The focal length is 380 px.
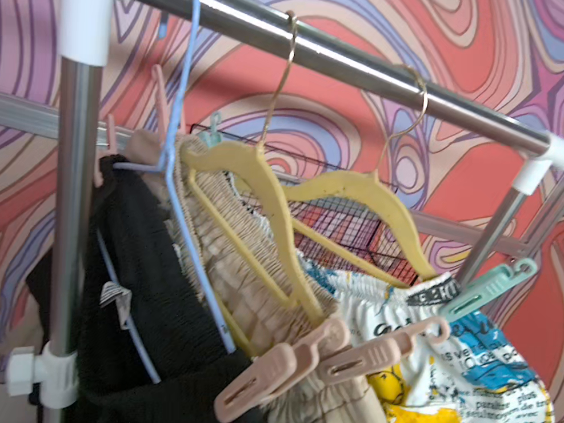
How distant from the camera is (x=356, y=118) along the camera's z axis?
25.63 inches

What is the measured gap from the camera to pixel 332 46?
0.231 meters

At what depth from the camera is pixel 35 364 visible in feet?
0.939

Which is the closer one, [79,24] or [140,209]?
[79,24]

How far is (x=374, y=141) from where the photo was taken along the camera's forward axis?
678 mm

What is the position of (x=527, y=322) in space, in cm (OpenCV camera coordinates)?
(56.1, 23.5, 81.2)

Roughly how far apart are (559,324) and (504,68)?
1.641 ft

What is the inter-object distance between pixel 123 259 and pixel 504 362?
0.294 meters

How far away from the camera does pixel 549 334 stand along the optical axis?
757mm

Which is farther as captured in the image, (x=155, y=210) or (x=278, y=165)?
(x=278, y=165)

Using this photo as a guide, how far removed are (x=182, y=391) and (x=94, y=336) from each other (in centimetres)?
11.8

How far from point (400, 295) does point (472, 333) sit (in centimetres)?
5.7

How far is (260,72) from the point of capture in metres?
0.590

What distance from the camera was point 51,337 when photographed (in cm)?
28.3

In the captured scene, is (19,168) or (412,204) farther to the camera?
(412,204)

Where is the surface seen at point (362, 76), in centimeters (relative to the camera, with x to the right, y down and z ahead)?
(5.2, -7.9, 24.6)

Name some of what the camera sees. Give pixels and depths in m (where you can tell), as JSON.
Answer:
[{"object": "pink clothespin", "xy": [265, 383], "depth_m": 0.168}, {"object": "mint clothespin", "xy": [484, 286]}]

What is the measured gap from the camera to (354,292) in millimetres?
293
